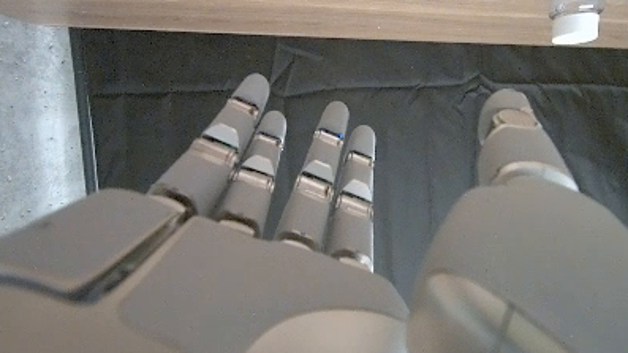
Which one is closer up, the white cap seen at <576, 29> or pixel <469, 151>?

white cap seen at <576, 29>

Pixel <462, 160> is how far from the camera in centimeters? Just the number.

70.0

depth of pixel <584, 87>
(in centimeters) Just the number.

67.6

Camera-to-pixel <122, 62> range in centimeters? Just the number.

69.5

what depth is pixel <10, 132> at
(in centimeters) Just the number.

61.3

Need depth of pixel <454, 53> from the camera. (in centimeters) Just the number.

67.4

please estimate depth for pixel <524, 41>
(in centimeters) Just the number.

64.3

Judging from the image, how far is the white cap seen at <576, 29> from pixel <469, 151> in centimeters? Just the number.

40.7

